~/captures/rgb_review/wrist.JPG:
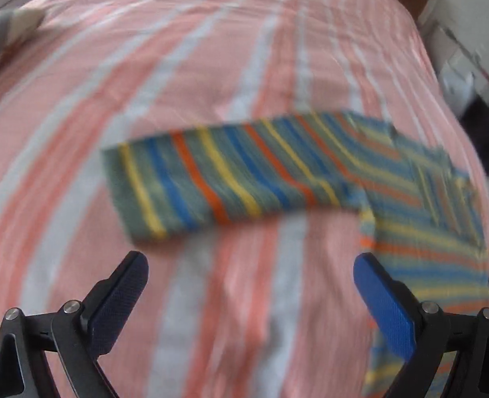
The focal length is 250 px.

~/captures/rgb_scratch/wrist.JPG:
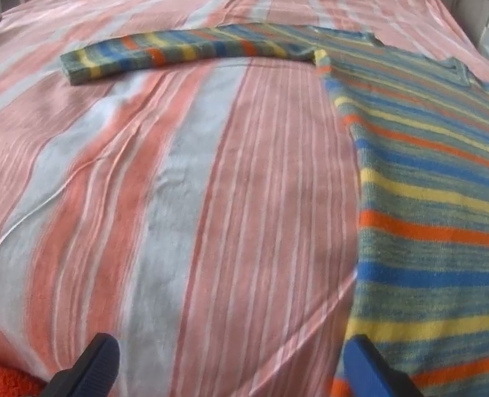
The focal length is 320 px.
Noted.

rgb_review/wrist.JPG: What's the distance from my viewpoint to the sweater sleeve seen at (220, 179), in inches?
Maybe 9 inches.

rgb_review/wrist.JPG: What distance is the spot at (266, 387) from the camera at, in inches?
Estimated at 6 inches.

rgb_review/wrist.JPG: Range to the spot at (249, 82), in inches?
It's about 12 inches away.

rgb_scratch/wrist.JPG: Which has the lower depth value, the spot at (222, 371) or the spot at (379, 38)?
the spot at (222, 371)

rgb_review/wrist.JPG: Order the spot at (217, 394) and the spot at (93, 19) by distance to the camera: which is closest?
The spot at (217, 394) is closer.

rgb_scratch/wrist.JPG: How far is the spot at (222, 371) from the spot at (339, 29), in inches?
About 19 inches.

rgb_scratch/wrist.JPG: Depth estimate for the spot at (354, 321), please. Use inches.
Estimated at 5 inches.

